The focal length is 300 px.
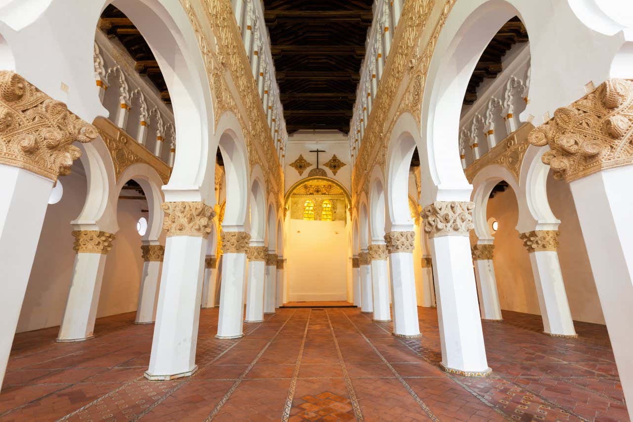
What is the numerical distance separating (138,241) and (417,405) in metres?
12.2

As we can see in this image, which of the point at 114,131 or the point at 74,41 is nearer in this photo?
the point at 74,41

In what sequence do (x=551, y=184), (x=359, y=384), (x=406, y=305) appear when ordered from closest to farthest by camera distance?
(x=359, y=384) → (x=406, y=305) → (x=551, y=184)

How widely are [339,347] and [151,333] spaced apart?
4.45m

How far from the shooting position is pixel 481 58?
26.6 feet

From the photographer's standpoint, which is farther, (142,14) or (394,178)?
(394,178)

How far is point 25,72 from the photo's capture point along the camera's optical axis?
173 cm

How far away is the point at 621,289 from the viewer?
1.72m

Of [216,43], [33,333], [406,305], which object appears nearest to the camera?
[216,43]

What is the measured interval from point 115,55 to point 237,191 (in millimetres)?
4475

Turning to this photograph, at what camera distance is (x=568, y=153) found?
199cm

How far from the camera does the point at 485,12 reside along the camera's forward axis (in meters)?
3.16

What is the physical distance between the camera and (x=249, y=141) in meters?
6.96

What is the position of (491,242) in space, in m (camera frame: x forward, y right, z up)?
(8.75, 5.17, -0.92)

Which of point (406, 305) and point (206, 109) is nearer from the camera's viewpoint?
point (206, 109)

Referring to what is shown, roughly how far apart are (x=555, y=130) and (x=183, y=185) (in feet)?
12.9

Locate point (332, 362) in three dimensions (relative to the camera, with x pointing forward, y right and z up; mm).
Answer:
(4219, 229, -2156)

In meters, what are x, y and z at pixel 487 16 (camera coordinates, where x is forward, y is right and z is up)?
(3.23, 1.87, 2.12)

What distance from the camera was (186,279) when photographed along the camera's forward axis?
3729 millimetres

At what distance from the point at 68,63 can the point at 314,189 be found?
1745 cm

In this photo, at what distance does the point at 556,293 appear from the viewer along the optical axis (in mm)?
6152

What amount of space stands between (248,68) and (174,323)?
5.69m

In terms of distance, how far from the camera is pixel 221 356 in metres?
4.52
